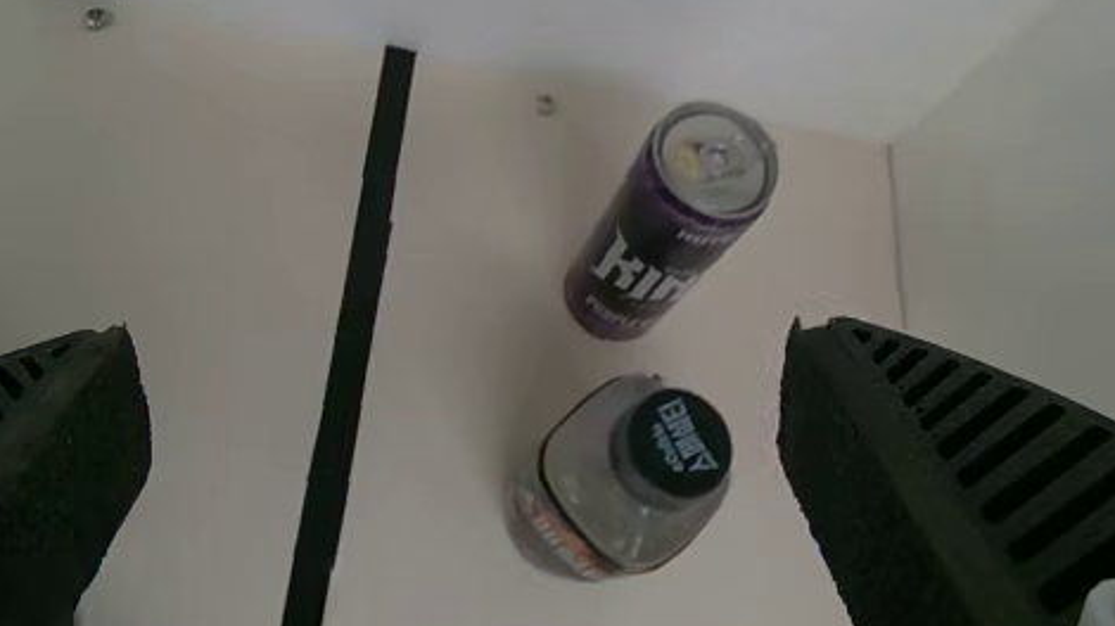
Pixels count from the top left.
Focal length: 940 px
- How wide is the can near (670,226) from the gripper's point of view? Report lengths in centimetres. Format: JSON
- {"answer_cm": 5.2}
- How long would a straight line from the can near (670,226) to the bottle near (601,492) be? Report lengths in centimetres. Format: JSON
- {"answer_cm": 11.4}
